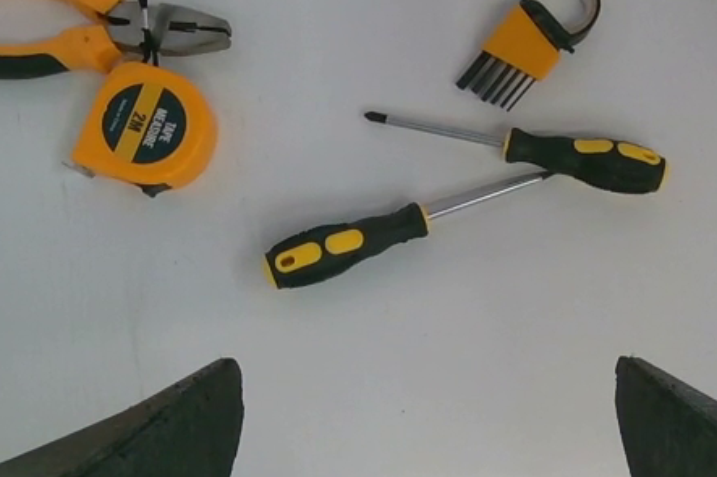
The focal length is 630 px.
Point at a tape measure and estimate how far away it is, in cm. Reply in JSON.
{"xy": [149, 130], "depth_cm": 30.5}
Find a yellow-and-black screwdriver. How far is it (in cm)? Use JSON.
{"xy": [610, 165], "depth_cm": 31.4}
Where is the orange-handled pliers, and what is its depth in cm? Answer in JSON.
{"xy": [182, 29], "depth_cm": 31.4}
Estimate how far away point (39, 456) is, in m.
0.089
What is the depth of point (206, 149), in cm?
31.5
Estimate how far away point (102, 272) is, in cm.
31.7
